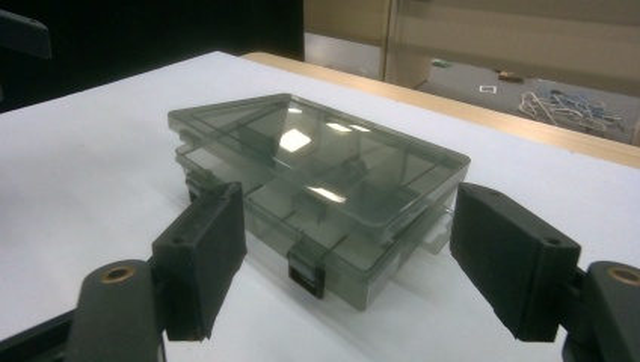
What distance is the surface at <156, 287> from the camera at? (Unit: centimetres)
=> 6.5
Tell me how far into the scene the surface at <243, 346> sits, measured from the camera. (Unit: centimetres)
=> 18.2
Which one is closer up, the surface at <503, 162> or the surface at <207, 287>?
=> surface at <207, 287>
